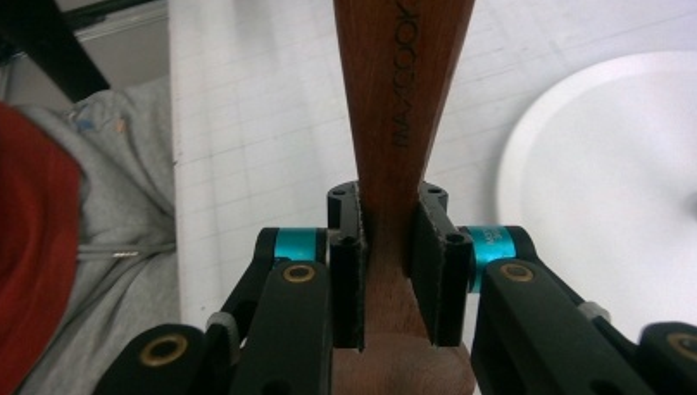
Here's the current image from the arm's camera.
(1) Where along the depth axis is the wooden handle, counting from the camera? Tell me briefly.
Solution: The camera is 6.9 centimetres from the wooden handle.
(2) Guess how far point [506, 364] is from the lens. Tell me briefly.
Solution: Depth: 6.4 centimetres.
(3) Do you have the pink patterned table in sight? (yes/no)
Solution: No.
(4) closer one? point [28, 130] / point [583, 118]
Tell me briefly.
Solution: It's point [583, 118].
